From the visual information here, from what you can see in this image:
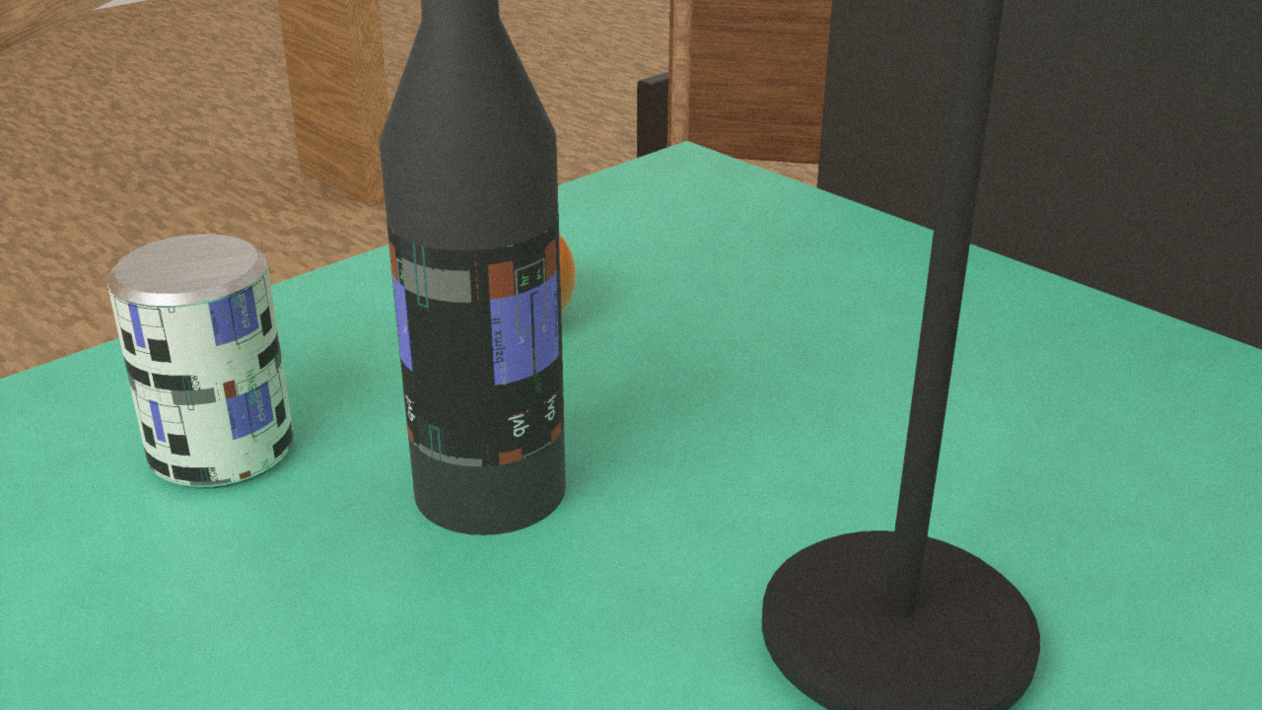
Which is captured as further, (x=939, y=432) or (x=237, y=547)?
(x=237, y=547)

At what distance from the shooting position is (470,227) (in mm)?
534

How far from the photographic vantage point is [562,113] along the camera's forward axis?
3865mm

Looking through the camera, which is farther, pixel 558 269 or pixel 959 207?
pixel 558 269

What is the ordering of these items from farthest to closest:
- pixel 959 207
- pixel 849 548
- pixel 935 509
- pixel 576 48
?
pixel 576 48, pixel 935 509, pixel 849 548, pixel 959 207

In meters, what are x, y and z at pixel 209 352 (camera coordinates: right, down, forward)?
(-0.199, -0.001, 0.606)

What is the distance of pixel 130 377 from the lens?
624 mm

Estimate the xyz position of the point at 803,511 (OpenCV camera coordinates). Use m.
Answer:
(0.085, 0.077, 0.632)

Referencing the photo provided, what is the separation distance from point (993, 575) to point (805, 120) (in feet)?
4.92

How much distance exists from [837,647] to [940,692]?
0.04 m

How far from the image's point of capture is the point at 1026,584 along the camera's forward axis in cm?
58.5

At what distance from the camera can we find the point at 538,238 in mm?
553

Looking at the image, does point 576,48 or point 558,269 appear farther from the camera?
point 576,48

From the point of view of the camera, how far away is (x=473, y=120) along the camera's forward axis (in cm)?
52.0

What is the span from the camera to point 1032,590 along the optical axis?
0.58 metres

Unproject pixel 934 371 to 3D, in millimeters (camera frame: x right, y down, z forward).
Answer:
(113, 6, 481)

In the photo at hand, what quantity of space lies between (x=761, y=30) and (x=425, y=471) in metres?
1.46

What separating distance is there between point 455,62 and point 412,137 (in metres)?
0.04

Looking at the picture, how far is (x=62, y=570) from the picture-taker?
23.26 inches

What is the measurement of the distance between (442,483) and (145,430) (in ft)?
0.51

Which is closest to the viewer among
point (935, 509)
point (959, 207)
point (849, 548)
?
point (959, 207)

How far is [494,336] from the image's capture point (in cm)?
56.2

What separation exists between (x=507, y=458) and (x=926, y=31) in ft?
2.21
